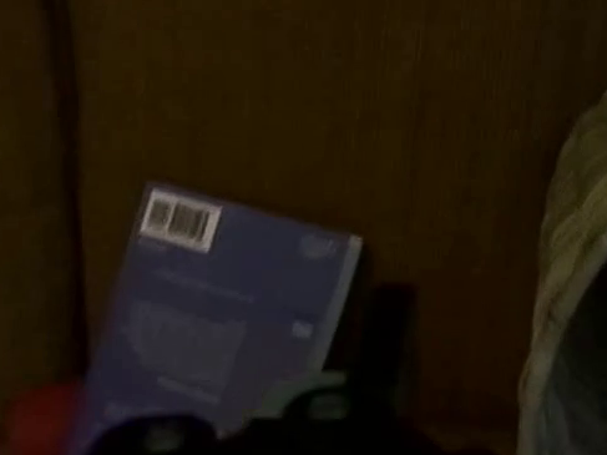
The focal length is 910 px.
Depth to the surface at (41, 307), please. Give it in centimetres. around 70.4 cm
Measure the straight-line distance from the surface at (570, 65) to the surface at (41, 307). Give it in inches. around 16.2 in
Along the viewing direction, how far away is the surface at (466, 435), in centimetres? around 65.1 cm
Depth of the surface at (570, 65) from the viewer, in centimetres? around 56.1 cm
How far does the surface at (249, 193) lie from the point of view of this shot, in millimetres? around 641 mm
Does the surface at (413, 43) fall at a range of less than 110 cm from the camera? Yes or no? yes
